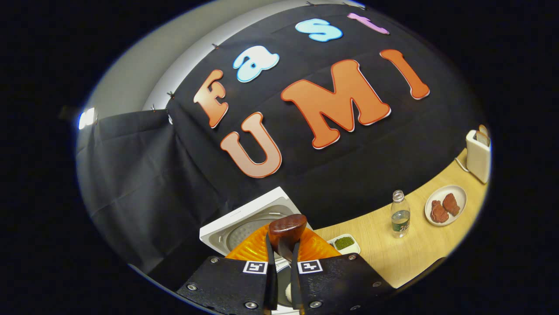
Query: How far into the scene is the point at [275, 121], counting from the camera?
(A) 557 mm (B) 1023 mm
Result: (A) 557 mm
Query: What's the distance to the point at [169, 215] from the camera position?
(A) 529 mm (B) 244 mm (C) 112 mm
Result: (A) 529 mm
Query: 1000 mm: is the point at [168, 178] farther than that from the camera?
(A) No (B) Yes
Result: (A) No
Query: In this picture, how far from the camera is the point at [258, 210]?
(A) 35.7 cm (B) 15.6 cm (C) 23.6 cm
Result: (C) 23.6 cm
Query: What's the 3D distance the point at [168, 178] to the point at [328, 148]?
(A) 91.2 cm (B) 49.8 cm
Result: (A) 91.2 cm
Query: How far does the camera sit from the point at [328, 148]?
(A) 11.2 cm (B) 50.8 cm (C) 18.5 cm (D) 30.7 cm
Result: (B) 50.8 cm
